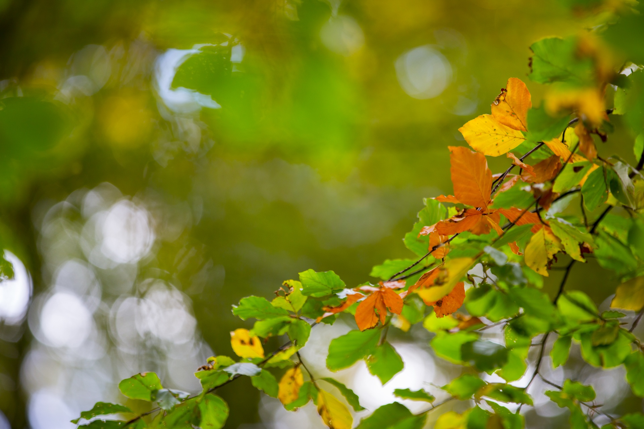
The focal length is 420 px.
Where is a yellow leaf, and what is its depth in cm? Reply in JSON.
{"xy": [491, 135], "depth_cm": 40.4}
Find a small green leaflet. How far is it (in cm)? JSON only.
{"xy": [257, 309], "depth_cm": 45.9}
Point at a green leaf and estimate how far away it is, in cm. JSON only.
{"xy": [559, 62], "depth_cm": 30.1}
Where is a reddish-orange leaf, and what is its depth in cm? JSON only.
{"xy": [470, 177], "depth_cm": 38.4}
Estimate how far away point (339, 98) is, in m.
0.33
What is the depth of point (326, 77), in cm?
32.5
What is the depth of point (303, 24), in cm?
33.6
